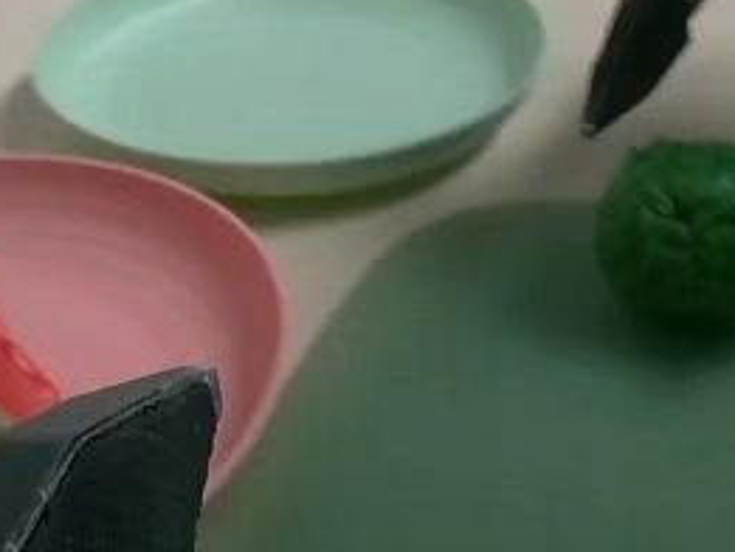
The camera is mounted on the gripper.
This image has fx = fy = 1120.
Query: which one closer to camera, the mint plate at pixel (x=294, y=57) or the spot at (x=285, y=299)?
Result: In the depth comparison of the mint plate at pixel (x=294, y=57) and the spot at (x=285, y=299), the closer one is the spot at (x=285, y=299).
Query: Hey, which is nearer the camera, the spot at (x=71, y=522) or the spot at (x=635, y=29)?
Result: Of the spot at (x=71, y=522) and the spot at (x=635, y=29), the shallower in depth is the spot at (x=71, y=522).
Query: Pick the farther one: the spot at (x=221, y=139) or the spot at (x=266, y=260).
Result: Of the two, the spot at (x=221, y=139) and the spot at (x=266, y=260), the farther is the spot at (x=221, y=139).
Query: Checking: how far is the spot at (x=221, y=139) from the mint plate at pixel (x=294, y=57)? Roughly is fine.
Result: distance from the spot at (x=221, y=139) to the mint plate at pixel (x=294, y=57) is roughly 3 inches
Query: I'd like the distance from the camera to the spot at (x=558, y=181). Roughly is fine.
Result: The spot at (x=558, y=181) sits 15 inches from the camera.
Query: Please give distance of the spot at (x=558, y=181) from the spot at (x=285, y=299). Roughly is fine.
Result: A straight line from the spot at (x=558, y=181) to the spot at (x=285, y=299) would be 5 inches long.
